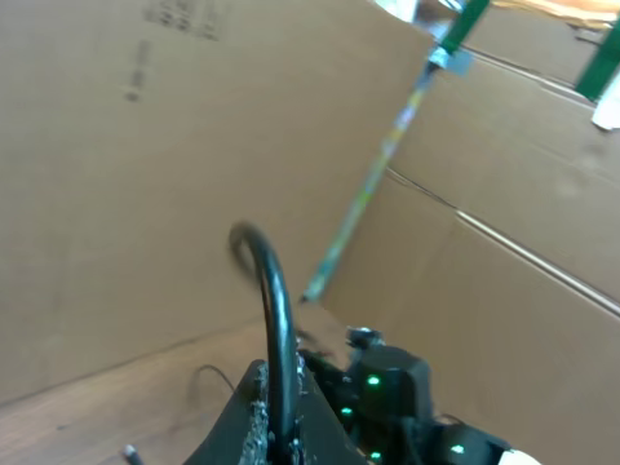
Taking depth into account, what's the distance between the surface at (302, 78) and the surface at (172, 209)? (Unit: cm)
31.6 cm
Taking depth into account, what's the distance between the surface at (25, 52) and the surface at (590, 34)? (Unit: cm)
90.5 cm
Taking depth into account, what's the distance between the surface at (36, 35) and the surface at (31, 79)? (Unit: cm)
4.6 cm
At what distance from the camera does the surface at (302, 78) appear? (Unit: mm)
723 mm
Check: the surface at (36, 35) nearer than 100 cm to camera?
Yes
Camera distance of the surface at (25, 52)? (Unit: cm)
41.2 cm
